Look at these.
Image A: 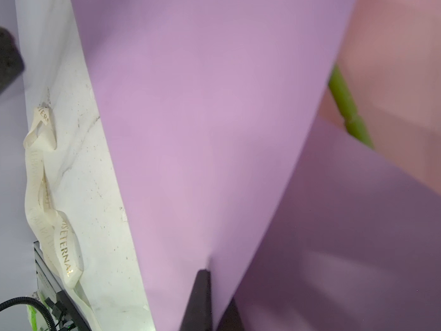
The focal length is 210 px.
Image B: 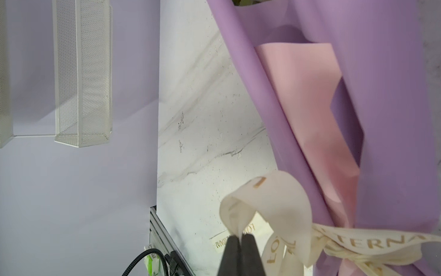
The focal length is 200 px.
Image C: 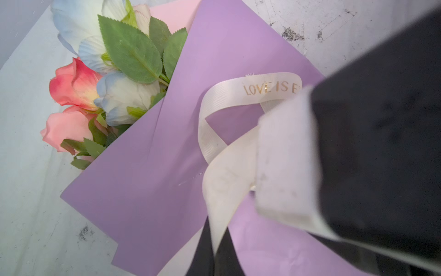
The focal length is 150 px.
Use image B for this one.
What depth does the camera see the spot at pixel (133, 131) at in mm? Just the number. 645
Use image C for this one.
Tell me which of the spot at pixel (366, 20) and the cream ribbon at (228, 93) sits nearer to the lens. cream ribbon at (228, 93)
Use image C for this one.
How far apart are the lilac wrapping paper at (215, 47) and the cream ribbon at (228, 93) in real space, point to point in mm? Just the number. 51
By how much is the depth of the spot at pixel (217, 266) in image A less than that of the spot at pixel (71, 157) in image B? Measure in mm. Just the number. 445
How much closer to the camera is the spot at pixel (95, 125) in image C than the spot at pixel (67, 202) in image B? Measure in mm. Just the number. 401
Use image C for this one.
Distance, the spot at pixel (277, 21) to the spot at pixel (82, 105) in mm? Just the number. 260
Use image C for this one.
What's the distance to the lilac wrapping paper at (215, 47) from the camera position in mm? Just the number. 161
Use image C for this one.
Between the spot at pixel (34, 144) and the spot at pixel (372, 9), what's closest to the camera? spot at pixel (372, 9)
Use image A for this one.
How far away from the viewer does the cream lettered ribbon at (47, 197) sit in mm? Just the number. 356
